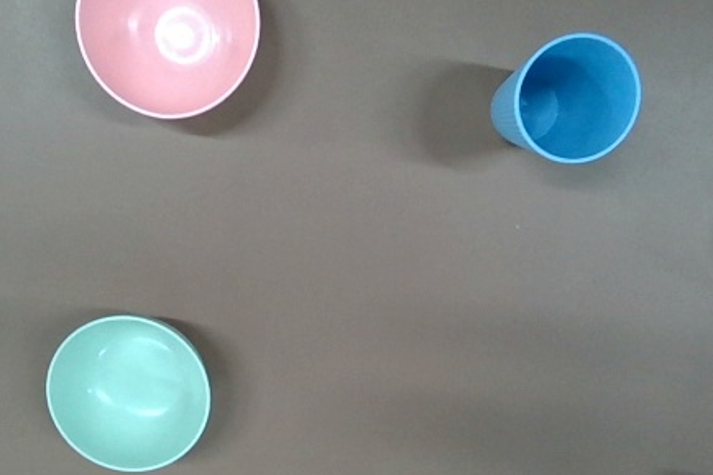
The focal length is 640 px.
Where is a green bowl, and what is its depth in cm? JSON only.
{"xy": [128, 388], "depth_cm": 57.0}
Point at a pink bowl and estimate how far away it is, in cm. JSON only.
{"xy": [168, 20], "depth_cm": 51.0}
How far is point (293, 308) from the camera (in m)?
0.555
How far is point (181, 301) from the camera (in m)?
0.557
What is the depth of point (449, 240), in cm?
54.0
